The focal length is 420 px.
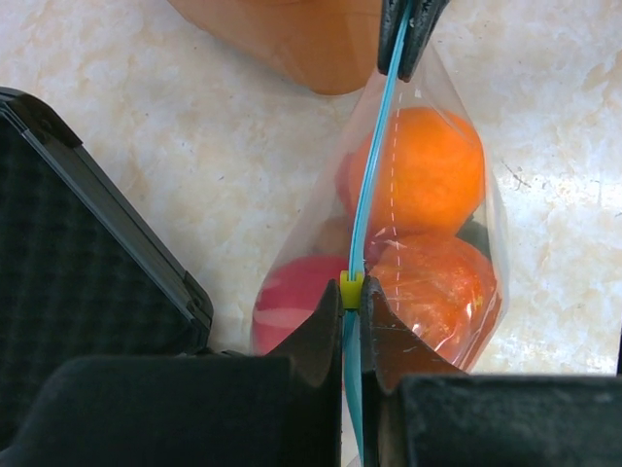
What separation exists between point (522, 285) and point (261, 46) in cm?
28.1

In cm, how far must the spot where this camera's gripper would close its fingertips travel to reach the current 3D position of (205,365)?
11.7

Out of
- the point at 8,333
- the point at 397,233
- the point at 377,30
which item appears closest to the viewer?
the point at 397,233

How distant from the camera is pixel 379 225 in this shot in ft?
0.57

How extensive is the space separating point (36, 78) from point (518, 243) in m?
0.53

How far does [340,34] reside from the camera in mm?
286

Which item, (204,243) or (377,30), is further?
(204,243)

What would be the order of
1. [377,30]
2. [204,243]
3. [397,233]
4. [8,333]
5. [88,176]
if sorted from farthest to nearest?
[204,243] → [8,333] → [377,30] → [88,176] → [397,233]

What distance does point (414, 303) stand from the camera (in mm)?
160

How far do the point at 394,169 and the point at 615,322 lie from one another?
10.00 inches

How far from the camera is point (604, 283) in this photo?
30.9cm

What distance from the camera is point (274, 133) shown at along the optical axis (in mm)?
405

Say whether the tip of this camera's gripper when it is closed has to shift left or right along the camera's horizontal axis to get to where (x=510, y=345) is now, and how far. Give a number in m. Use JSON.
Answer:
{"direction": "right", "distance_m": 0.144}

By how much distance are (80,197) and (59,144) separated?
0.04 metres

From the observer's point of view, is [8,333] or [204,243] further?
[204,243]

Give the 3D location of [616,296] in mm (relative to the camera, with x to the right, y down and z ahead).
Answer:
(241, 50, 305)

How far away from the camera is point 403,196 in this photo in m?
0.18

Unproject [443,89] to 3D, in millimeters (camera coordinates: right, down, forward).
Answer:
(120, -131, 369)

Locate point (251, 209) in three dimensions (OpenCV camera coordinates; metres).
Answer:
(-0.054, -0.022, 0.398)

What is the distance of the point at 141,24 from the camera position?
46.8 centimetres

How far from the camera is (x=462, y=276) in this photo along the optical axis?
0.17 metres

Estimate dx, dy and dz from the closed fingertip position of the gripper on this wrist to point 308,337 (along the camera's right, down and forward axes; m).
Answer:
(-0.016, 0.003, -0.056)

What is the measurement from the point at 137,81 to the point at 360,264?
408 mm

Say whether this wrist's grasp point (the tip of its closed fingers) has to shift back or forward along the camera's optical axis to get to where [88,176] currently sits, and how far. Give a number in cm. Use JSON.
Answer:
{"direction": "forward", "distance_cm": 13.6}

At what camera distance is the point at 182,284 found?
32.5 cm

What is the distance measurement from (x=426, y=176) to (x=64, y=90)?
1.478 ft

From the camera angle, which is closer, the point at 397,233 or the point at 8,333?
the point at 397,233
